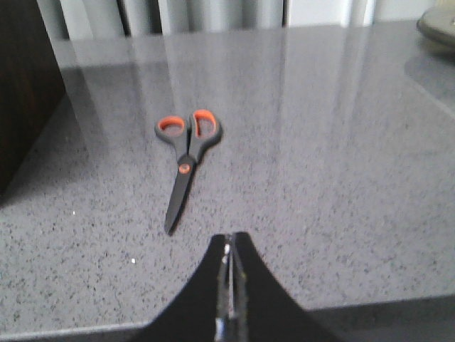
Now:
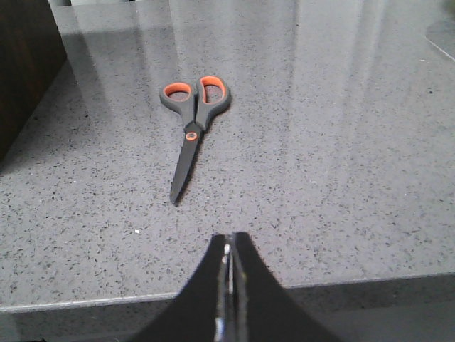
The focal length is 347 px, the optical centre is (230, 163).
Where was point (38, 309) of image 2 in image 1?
[40, 336]
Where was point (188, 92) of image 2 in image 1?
[181, 126]
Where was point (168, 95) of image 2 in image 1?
[163, 128]
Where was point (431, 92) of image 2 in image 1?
[407, 126]
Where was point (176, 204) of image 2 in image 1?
[170, 233]
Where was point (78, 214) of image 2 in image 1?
[77, 245]
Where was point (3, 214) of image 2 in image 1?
[6, 245]
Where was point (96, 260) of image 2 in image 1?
[95, 289]
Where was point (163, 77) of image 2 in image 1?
[158, 110]
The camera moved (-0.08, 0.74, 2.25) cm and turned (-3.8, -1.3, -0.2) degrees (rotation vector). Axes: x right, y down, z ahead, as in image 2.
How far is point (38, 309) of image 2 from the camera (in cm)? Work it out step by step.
Match in image 1: (40, 336)
Lens distortion: small
Corrected for the turn = (40, 336) rotated by (3.8, 1.3, 0.2) degrees = (55, 306)
Parallax in x = 55 − 38 = 17 px
Pixels from centre = 55 − 230 = -175 px
Depth = (focal length × move right − pixels from centre × move ahead) / parallax = (347 × (-0.08) − (-175) × 2.25) / 17 = (-27.76 − (-393.75)) / 17 = 365.99 / 17 = 21.5 cm
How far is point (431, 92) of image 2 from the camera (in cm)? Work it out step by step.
Match in image 1: (407, 126)
Lens distortion: small
Corrected for the turn = (407, 126) rotated by (3.8, 1.3, 0.2) degrees = (419, 103)
Parallax in x = 419 − 431 = -12 px
Pixels from centre = 419 − 230 = 189 px
Depth = (focal length × move right − pixels from centre × move ahead) / parallax = (347 × (-0.08) − 189 × 2.25) / (-12) = (-27.76 − 425.25) / (-12) = -453.01 / (-12) = 37.8 cm
